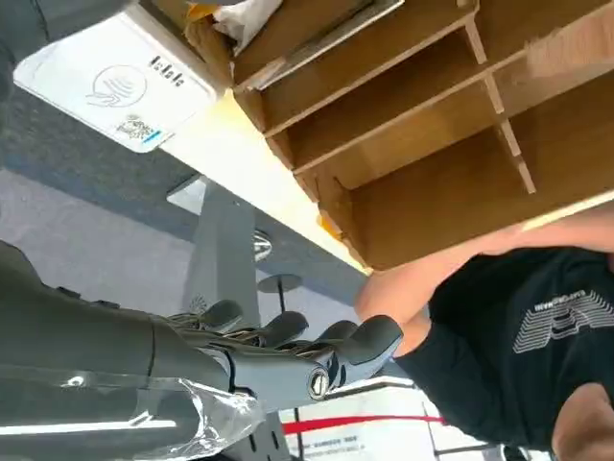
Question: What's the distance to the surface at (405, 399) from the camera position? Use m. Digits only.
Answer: 5.13

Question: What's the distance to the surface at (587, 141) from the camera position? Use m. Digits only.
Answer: 0.23

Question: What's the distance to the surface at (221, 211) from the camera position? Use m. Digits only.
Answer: 1.44

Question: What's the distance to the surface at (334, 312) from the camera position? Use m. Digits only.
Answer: 3.17

